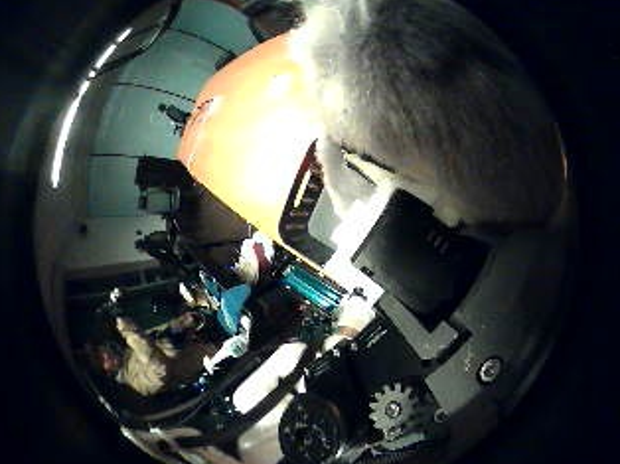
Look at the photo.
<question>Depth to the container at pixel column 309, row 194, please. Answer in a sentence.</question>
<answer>Seen from the camera, the container at pixel column 309, row 194 lies at a depth of 42.6cm.</answer>
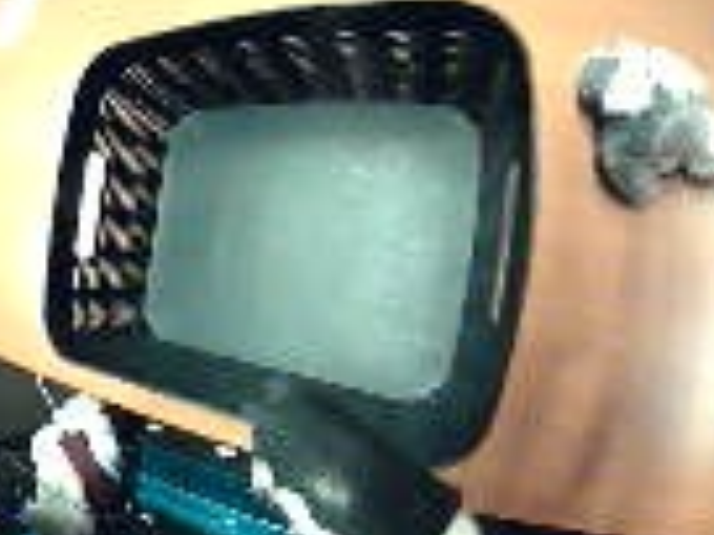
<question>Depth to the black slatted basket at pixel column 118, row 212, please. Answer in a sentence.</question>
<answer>Seen from the camera, the black slatted basket at pixel column 118, row 212 lies at a depth of 35.3cm.</answer>
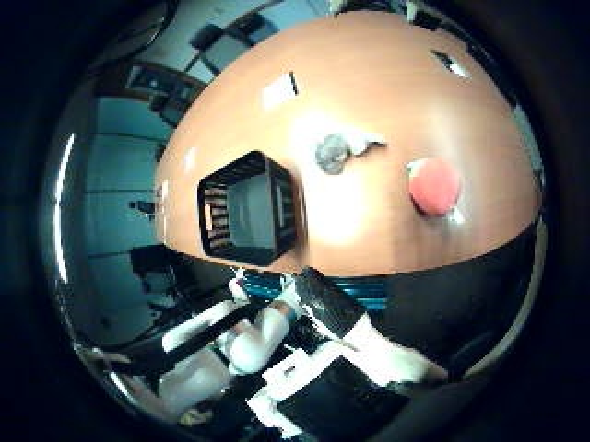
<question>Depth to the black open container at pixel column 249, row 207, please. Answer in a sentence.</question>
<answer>Seen from the camera, the black open container at pixel column 249, row 207 lies at a depth of 51.9cm.</answer>
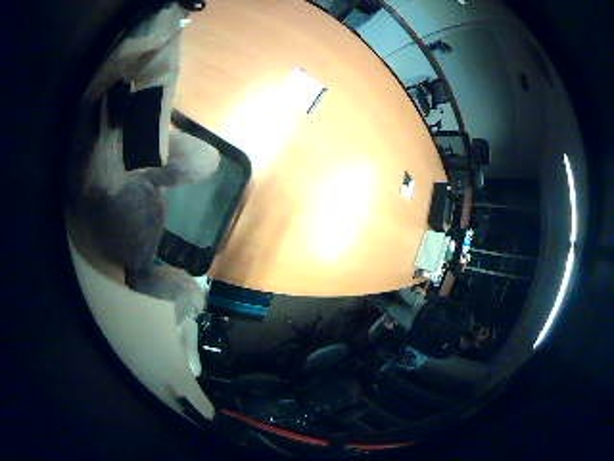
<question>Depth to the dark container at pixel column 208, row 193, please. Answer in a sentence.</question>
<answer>Seen from the camera, the dark container at pixel column 208, row 193 lies at a depth of 32.9cm.</answer>
